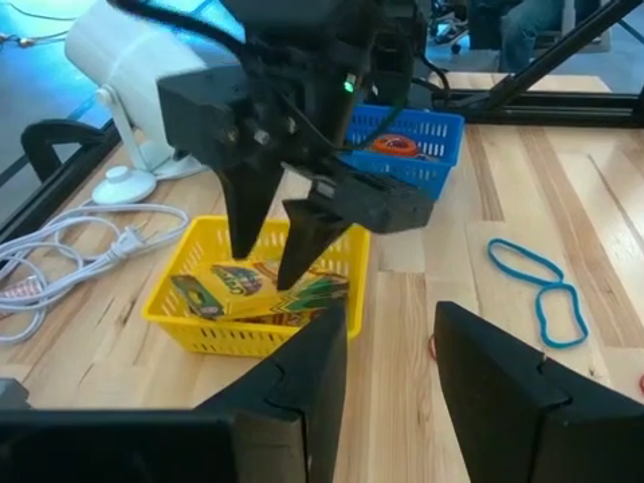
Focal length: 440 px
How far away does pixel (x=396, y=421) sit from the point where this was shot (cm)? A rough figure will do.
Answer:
Approx. 30 cm
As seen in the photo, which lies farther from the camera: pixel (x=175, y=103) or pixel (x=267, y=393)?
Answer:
Pixel (x=175, y=103)
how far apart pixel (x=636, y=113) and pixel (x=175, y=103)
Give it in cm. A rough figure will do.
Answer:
Approx. 63 cm
